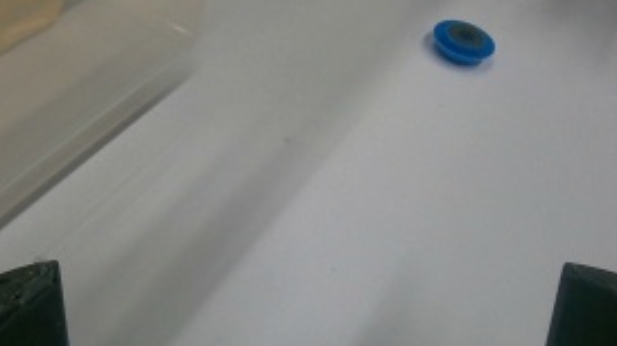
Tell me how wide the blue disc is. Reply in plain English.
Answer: Something like 27 mm.
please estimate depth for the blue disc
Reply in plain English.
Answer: 217 mm, roughly.
